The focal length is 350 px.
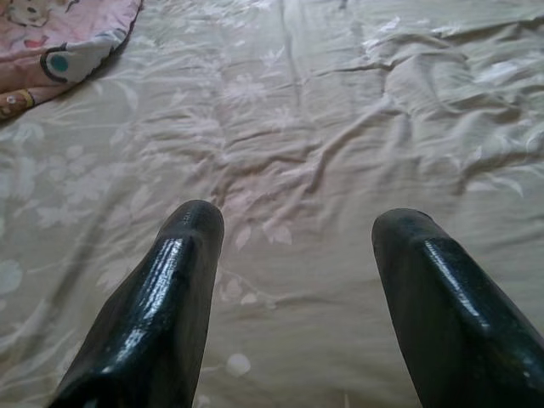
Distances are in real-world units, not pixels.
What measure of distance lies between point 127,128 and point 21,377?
360 millimetres

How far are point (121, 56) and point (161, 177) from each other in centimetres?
37.5

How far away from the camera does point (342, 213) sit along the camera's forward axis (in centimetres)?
40.3

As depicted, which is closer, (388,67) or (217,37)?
(388,67)

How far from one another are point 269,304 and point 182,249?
289 mm

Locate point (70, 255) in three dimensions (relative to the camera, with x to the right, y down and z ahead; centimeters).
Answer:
(-23.9, 6.2, 40.3)

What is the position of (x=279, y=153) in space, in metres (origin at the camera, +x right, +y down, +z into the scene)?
(0.009, -0.070, 0.477)

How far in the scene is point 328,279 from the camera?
354mm

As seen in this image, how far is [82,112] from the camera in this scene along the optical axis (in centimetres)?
58.0

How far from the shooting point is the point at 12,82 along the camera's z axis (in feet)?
1.935

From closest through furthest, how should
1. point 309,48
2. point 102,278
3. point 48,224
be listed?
point 102,278
point 48,224
point 309,48

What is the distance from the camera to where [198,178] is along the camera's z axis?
0.461m

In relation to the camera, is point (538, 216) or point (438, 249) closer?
point (438, 249)

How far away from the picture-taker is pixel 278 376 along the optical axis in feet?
0.996

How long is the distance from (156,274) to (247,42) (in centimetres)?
70.2

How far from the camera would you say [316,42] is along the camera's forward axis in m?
0.652

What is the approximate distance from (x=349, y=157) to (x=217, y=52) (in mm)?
381

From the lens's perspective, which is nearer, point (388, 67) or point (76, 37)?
point (388, 67)

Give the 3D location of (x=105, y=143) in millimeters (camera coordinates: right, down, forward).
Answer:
(-257, -93, 525)

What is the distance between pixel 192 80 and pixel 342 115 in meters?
0.284

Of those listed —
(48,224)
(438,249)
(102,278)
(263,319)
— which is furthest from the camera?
(48,224)

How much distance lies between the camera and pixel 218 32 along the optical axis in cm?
71.7

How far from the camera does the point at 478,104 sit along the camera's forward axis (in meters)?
0.496
